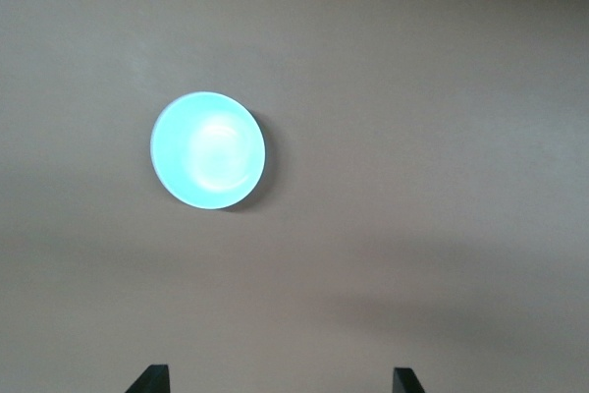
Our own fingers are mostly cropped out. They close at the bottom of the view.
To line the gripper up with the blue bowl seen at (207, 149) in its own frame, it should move 4.1 inches to the left and 5.0 inches up.
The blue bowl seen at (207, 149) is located 13.1 inches from the end effector's fingertips.
